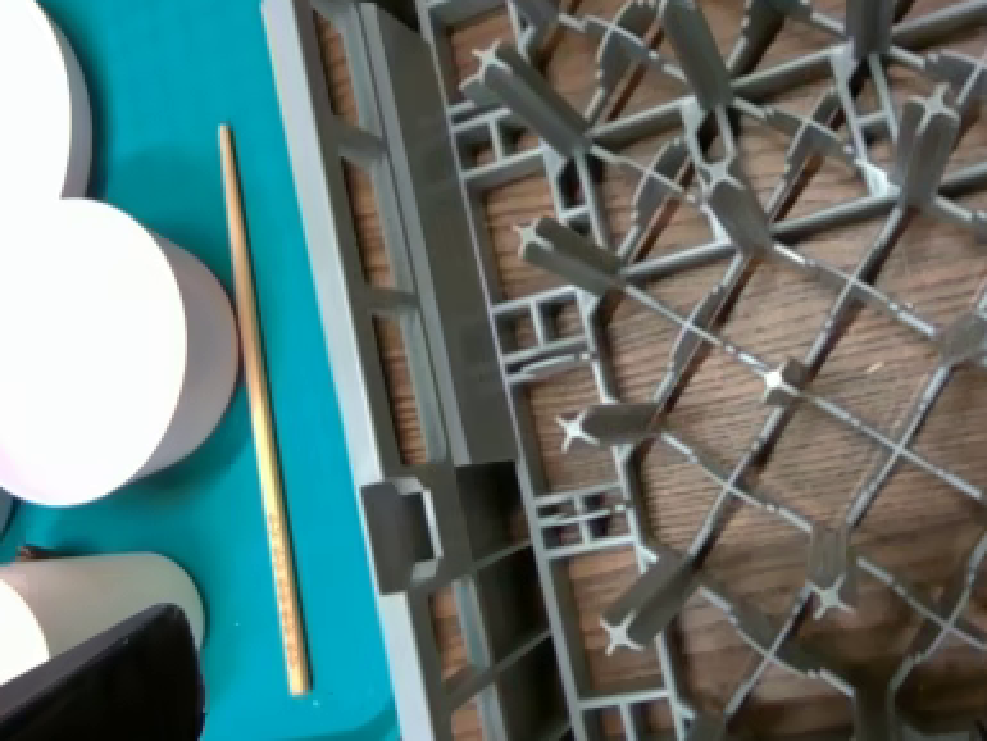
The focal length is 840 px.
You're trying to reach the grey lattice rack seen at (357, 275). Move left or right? Should be left.
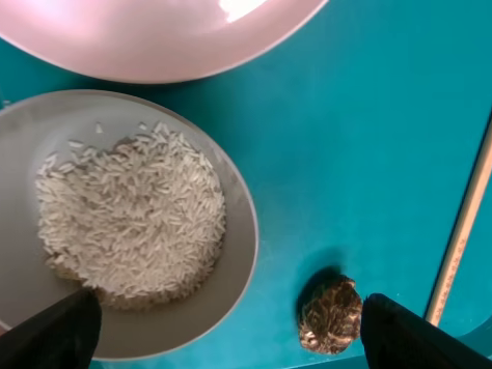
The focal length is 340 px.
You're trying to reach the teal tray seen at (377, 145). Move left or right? Should be right.
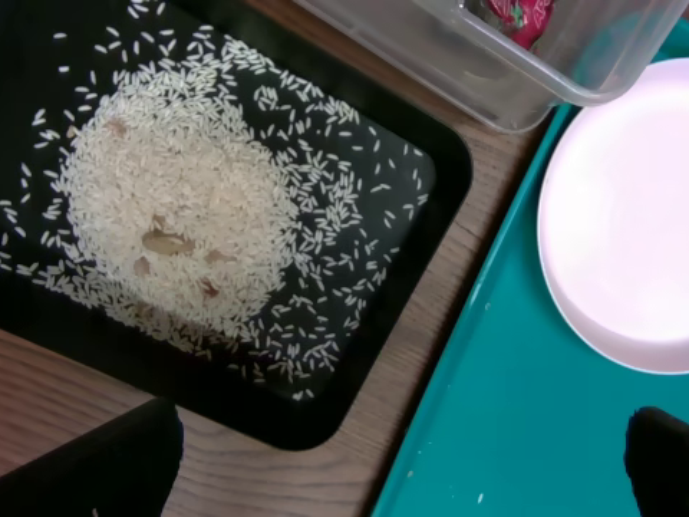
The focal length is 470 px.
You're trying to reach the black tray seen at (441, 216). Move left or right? Should be right.
